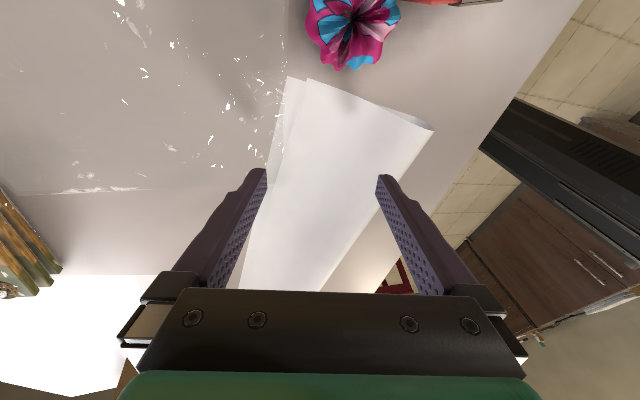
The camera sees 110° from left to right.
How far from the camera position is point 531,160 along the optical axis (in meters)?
0.541

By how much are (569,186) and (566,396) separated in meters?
2.595

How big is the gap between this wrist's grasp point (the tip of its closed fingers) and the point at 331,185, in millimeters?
110

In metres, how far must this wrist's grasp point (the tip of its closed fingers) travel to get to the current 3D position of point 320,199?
0.126

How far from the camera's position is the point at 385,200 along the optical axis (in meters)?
0.145

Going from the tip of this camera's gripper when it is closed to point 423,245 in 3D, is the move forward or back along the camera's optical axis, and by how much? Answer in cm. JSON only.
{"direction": "back", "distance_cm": 7.0}

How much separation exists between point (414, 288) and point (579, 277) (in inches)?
64.82

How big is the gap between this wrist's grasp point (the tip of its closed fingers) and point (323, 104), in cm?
9.1

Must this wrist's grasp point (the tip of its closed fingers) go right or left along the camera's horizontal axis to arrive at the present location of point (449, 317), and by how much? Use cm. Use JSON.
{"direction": "right", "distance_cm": 3.1}

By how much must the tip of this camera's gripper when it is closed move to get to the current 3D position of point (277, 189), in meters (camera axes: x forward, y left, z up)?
(0.106, 0.053, -0.001)

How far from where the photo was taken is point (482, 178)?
1.587 m

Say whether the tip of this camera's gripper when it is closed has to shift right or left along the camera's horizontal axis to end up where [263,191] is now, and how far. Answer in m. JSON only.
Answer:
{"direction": "left", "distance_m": 0.041}

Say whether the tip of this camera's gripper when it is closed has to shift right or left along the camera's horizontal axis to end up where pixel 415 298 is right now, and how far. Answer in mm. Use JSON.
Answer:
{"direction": "right", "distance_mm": 24}

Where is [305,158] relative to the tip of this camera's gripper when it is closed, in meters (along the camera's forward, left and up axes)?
(0.086, 0.018, 0.033)

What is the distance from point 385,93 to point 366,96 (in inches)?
0.77

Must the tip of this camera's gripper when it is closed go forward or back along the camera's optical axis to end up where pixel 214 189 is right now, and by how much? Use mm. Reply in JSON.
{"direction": "forward", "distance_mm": 89}

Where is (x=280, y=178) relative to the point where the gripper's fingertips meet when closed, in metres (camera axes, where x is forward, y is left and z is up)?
(0.095, 0.048, 0.011)

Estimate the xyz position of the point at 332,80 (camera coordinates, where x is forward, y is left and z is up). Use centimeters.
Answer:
(20.3, -1.1, 10.8)

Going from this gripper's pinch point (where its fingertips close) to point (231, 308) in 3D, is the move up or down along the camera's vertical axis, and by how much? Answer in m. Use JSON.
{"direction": "down", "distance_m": 0.041}

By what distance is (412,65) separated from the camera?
20.9cm
